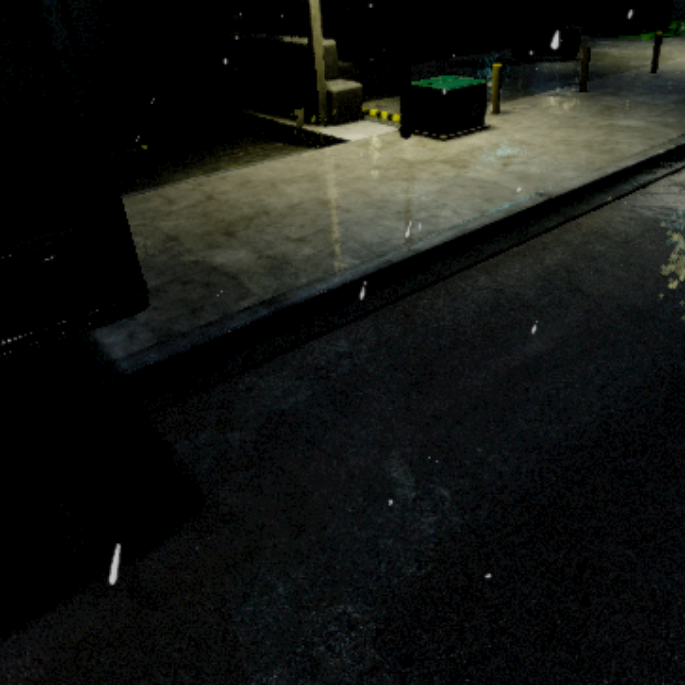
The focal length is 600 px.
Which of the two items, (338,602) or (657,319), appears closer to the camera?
(338,602)

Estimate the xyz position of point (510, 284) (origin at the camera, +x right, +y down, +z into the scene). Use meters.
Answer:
(2.14, -0.76, 7.51)

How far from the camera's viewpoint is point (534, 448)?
201 inches

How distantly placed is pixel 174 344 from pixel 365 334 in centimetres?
202

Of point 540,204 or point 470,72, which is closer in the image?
point 540,204

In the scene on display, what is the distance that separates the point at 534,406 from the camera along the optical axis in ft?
18.2

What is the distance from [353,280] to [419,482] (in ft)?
10.1

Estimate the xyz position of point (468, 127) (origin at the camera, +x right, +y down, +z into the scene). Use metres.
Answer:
(2.83, -4.80, 12.81)

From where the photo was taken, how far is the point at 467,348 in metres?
6.40

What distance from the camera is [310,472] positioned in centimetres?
510

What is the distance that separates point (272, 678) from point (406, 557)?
1121 mm

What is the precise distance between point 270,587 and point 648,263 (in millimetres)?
6264

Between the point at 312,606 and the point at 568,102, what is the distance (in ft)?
48.5

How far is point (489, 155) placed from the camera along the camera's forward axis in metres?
11.4

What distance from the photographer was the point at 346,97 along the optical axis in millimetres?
15014

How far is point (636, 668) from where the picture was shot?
361cm

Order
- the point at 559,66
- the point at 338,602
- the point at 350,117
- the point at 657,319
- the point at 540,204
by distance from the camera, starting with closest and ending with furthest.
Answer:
1. the point at 338,602
2. the point at 657,319
3. the point at 540,204
4. the point at 350,117
5. the point at 559,66

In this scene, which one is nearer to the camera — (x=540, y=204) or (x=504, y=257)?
(x=504, y=257)

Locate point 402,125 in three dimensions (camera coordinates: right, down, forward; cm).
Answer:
(134, -477, 1271)

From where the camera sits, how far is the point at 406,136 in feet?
41.9

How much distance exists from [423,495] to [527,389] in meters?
1.65

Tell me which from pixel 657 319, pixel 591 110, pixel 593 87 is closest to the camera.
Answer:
pixel 657 319

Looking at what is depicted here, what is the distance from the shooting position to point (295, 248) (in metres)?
8.25
